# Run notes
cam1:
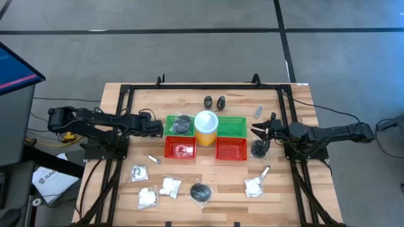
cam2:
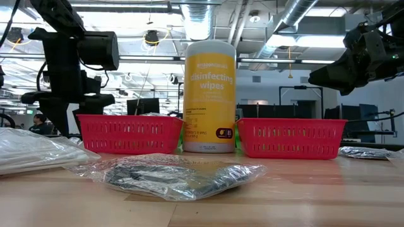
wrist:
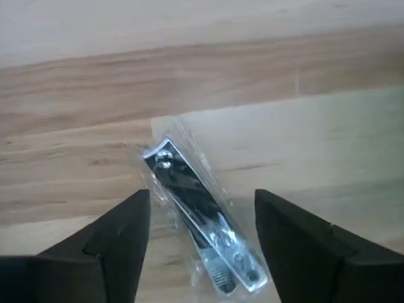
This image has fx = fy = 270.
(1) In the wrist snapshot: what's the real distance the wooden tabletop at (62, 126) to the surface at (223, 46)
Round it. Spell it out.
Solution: nine centimetres
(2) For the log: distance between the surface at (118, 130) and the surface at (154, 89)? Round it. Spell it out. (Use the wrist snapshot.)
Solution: three centimetres
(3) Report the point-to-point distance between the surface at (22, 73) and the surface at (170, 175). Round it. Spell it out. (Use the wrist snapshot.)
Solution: ten centimetres
